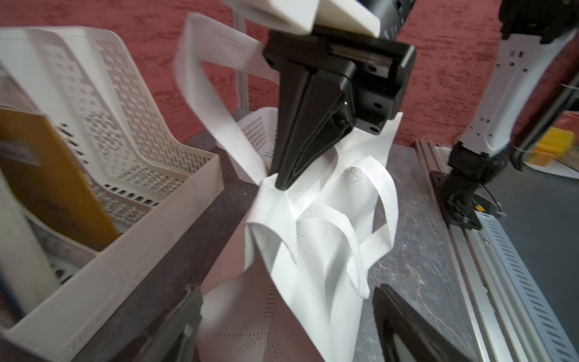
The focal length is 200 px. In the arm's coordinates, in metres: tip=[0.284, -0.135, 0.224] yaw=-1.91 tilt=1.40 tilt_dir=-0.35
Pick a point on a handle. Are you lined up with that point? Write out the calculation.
Handle: pixel (216, 119)
Spot straight below the gripper: below the picture
Offset right in the picture ≈ -0.047 m
Offset up in the picture ≈ 0.077 m
Picture right, in the arm's axes = (cos(yaw), sin(yaw)) = (cos(-1.91), sin(-1.91)) = (-0.333, -0.943)
Picture up, in the arm's axes = (-sin(yaw), cos(yaw)) = (0.943, -0.333)
Move = offset right × picture right + offset up × picture up = -0.047 × (-0.333, -0.943) + 0.077 × (0.943, -0.333) = (0.088, 0.019) m
New position = tip + move = (0.284, -0.135) + (0.088, 0.019) = (0.372, -0.116) m
Distance to move = √(0.088² + 0.019²) = 0.090 m
Lined up (within 0.02 m)? 0.090 ≥ 0.02, so no
